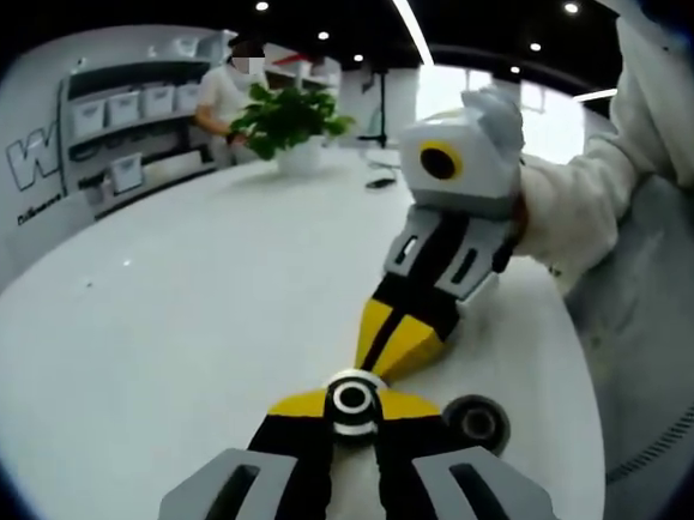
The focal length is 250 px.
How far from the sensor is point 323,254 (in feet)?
0.973

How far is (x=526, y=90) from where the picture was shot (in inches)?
129.17

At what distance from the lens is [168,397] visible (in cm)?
12.2

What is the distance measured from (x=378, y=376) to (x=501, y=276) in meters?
0.206

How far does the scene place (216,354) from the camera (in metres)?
0.162

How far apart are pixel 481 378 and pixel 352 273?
0.159 metres

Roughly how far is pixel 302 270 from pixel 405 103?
5327 millimetres

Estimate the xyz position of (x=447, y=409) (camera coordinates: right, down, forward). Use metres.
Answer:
(0.053, 0.078, 0.110)

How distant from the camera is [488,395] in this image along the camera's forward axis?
5.07 inches

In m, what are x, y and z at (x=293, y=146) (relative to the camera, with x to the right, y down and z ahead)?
(-0.154, -0.325, 0.669)

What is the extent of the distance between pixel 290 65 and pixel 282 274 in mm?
3701

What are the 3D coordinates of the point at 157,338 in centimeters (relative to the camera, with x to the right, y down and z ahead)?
(-16.4, 6.5, 16.8)

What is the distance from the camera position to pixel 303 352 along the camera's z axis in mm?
168

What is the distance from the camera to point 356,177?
28.22 inches

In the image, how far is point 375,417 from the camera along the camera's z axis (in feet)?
0.322

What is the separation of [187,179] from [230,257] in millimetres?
2505

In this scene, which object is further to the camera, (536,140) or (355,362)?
(536,140)

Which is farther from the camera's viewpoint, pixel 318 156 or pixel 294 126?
pixel 318 156

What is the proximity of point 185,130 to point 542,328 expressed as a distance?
10.165ft

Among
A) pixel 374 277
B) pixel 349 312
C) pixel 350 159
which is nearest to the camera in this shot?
pixel 349 312

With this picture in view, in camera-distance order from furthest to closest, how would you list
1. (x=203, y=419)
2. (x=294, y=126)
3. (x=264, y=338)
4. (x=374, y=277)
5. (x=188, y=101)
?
(x=188, y=101), (x=294, y=126), (x=374, y=277), (x=264, y=338), (x=203, y=419)

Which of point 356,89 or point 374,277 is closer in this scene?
point 374,277

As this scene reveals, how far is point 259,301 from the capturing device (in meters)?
0.218
